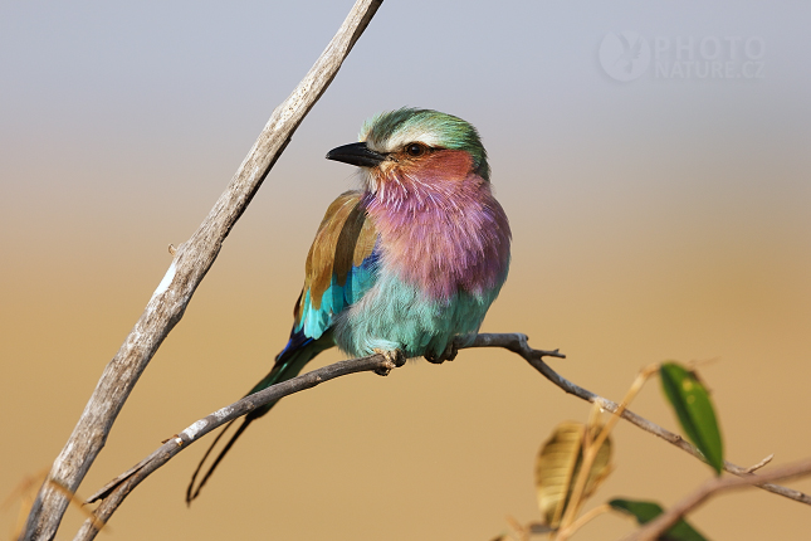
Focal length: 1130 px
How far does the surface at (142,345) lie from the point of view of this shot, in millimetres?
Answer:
405
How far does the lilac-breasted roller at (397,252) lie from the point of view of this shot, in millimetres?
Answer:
636
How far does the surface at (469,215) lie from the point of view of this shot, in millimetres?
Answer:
652
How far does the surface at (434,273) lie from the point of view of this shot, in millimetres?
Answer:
631
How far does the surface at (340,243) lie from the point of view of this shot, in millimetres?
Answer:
668
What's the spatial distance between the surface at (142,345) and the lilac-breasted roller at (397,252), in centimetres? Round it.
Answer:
25
